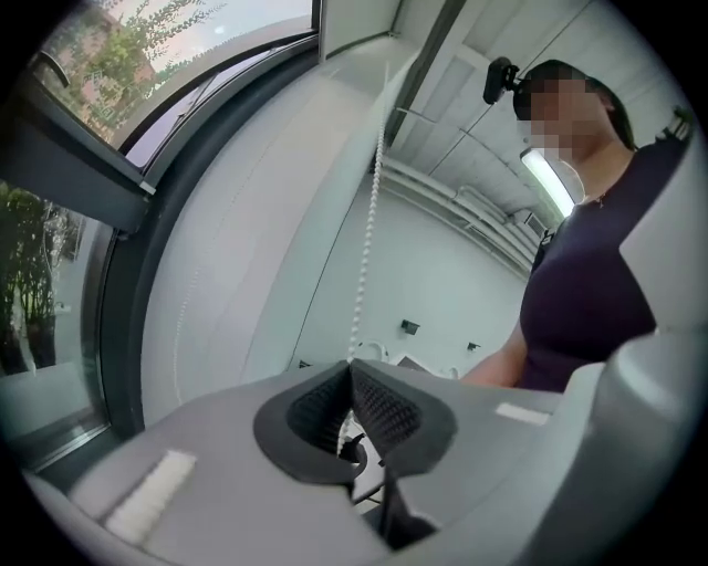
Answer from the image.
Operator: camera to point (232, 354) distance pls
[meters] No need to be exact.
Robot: 0.21
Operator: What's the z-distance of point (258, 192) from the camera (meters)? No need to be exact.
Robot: 0.23
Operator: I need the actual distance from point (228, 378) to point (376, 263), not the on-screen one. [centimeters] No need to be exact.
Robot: 175
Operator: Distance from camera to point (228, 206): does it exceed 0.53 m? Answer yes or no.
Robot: No.
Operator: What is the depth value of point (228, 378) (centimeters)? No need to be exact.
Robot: 20
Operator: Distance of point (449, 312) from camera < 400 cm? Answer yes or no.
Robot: Yes.
